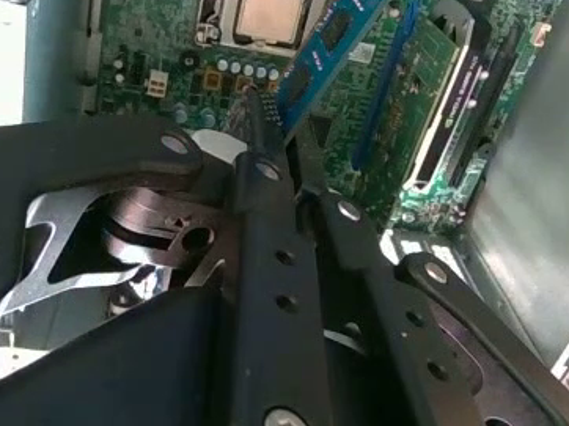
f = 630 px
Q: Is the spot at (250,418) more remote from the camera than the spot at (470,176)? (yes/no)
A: no
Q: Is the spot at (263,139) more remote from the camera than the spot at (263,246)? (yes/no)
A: yes
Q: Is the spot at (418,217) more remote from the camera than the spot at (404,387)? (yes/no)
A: yes
